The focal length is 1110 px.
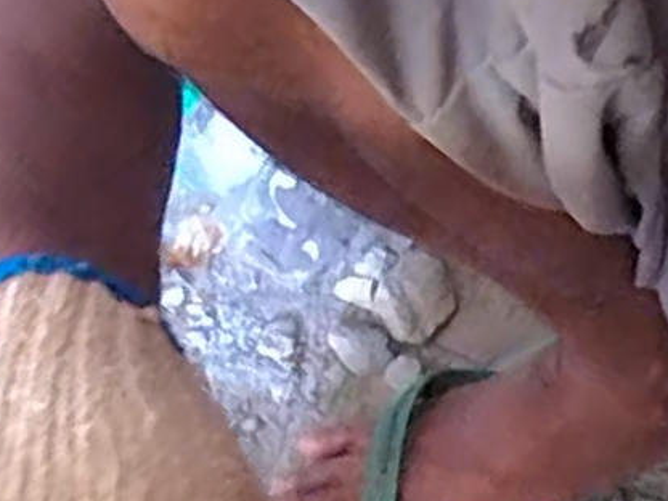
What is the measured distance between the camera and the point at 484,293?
66.8 cm

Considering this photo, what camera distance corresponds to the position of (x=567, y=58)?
0.678ft

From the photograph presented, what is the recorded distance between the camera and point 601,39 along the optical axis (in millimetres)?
205

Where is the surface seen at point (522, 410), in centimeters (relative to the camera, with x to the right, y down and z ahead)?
(8.6, 7.5, 52.0)

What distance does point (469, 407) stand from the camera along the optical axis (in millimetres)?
549

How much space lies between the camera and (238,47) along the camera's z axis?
235mm

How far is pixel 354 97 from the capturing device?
247 mm

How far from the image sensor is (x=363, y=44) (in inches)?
8.27

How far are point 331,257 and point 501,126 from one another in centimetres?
45.4

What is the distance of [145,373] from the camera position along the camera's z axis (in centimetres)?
18.0

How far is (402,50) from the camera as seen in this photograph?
0.217 metres

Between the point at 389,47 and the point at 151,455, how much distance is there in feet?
0.315

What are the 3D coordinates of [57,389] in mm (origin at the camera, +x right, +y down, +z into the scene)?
(-44, 22, 171)

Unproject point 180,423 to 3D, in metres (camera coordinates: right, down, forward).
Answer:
(-0.024, 0.026, 0.167)
